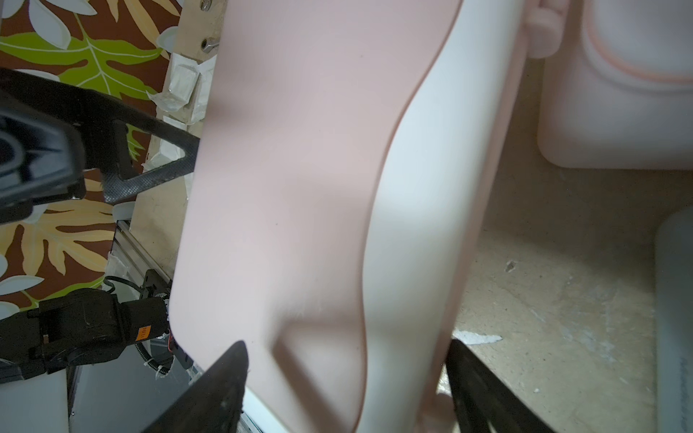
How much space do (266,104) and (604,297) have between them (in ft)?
0.79

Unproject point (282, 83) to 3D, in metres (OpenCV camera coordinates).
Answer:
(-0.026, -0.053, 0.105)

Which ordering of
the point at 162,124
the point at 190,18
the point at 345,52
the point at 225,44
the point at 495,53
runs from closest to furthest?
the point at 495,53 → the point at 345,52 → the point at 225,44 → the point at 162,124 → the point at 190,18

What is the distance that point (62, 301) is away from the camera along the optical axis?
12.59 inches

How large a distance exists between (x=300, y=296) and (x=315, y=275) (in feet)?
0.04

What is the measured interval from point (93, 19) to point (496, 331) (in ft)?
2.55

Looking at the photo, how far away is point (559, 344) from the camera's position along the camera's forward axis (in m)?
0.17

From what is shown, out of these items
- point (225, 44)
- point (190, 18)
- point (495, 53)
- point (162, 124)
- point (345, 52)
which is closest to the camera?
point (495, 53)

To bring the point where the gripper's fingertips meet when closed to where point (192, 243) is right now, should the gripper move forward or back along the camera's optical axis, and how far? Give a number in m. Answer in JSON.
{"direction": "forward", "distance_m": 0.039}

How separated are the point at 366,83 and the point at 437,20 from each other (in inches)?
1.01

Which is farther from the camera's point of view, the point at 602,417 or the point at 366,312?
the point at 602,417

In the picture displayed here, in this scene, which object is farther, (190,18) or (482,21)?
(190,18)

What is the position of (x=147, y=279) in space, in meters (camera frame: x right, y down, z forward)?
(-0.381, 0.116, 0.472)

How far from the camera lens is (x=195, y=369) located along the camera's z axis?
380 millimetres

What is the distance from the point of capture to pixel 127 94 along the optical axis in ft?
1.73

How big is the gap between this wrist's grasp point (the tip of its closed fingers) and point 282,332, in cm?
2.7

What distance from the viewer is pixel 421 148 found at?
0.07 metres

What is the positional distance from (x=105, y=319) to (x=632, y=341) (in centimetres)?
55.3

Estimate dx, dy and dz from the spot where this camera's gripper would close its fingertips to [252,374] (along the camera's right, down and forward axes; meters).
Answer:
(-0.040, 0.014, 0.011)

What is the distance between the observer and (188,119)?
45.5cm

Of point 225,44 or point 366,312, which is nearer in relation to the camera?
point 366,312

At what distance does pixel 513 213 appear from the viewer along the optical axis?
19.4 centimetres

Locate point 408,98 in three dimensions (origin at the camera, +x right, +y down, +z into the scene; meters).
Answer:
(0.020, -0.034, 0.075)

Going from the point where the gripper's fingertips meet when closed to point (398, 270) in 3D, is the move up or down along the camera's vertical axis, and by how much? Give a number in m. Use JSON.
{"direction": "up", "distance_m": 0.034}

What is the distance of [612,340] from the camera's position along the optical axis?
6.37 inches

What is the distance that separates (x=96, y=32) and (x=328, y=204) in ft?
2.23

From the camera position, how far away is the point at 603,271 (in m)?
0.17
